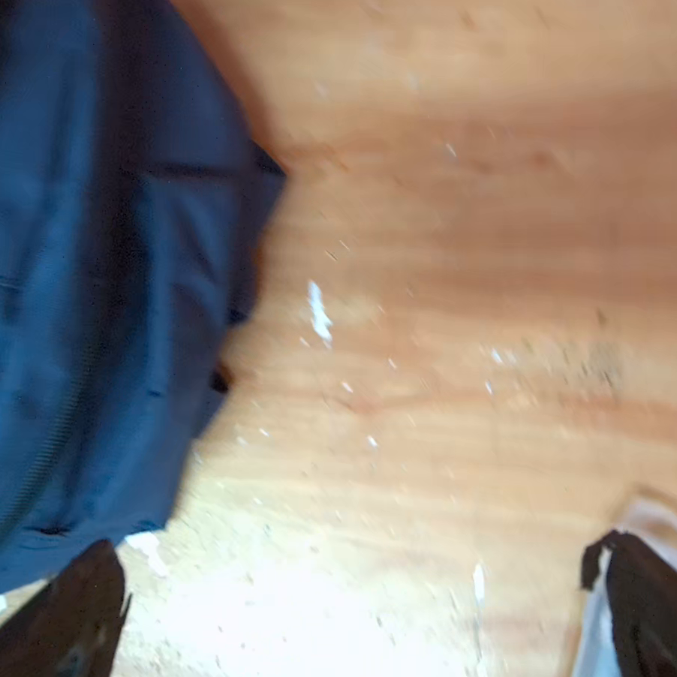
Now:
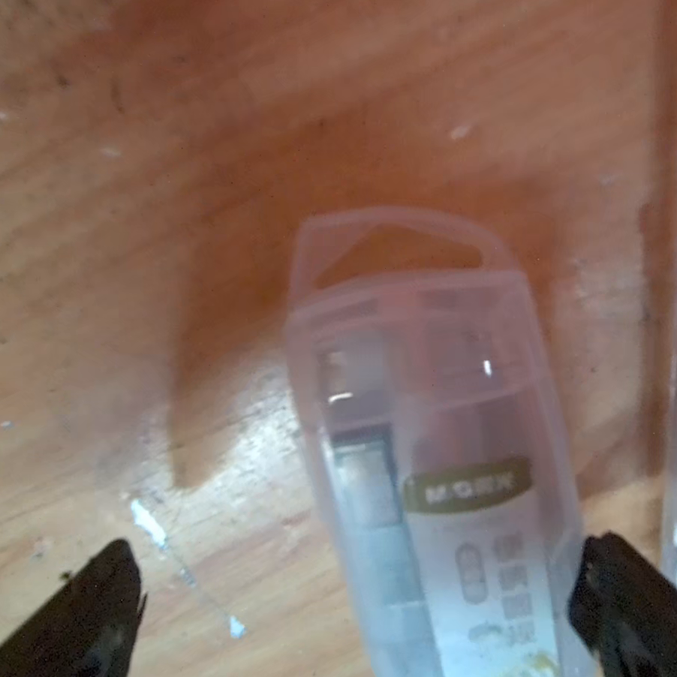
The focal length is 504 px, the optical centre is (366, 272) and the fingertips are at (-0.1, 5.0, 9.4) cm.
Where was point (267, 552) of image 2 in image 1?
[523, 635]
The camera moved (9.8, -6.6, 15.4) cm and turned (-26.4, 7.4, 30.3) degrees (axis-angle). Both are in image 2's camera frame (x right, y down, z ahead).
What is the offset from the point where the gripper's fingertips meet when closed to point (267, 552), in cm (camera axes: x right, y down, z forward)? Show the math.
Same point in image 1: (523, 635)
Lens distortion: small
Corrected for the turn = (523, 635) rotated by (26.4, -7.4, -30.3) degrees = (515, 272)
Disparity in y = 272 - 552 = -280 px
Pixels from centre = 272 - 272 = 0 px
Depth = (focal length * move down - pixels from centre * move ahead) / disparity = (504 * (-6.6) - 0 * 15.4) / (-280) = (-3326.4 - 0) / (-280) = -3326.4 / (-280) = 11.9 cm
Right of the camera: about -2.3 cm
Down from the camera: about 6.2 cm
Offset = (right, down, depth) - fingertips = (-2.3, 6.2, 11.9) - (-0.1, 5.0, 9.4) = (-2.2, 1.2, 2.5) cm
Is that point where the fingertips would close? no
